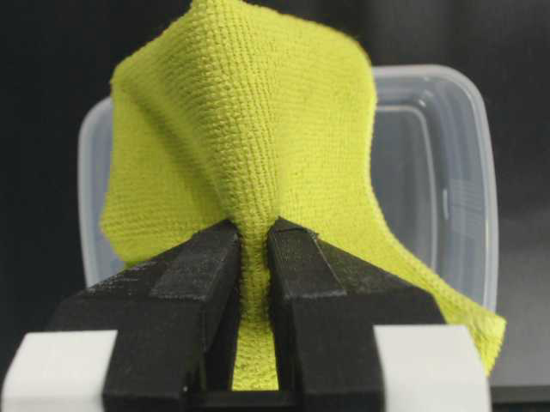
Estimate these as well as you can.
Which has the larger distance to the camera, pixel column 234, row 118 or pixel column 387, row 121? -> pixel column 387, row 121
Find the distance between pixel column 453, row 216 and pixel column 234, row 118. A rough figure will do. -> 230 mm
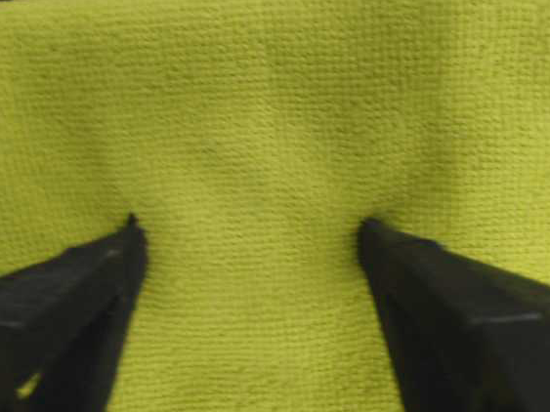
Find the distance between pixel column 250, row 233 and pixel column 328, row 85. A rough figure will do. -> 41 mm
